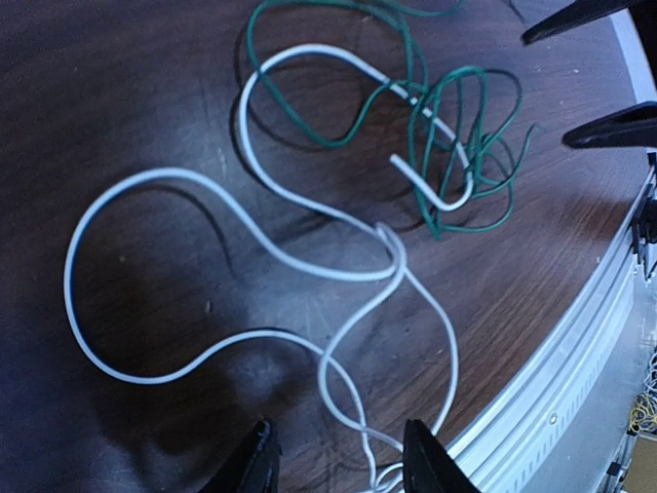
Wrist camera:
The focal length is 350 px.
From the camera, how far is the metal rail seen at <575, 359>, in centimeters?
It's about 24.9 cm away.
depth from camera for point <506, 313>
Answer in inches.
It's 7.2 in away.
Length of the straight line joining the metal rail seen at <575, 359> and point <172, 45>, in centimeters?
It's about 34.8 cm.
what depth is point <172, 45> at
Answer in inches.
I'd estimate 3.5 in.
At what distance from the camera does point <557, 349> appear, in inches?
Close to 8.9 in.
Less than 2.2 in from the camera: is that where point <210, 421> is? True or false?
False.
